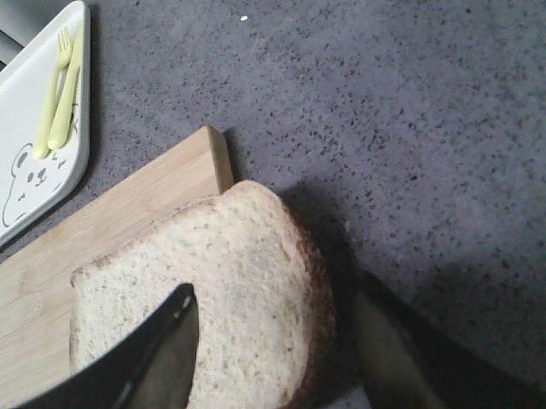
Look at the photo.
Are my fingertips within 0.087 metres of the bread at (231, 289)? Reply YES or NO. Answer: YES
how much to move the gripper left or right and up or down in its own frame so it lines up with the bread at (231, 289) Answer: 0.019 metres to the left / 0.025 metres down
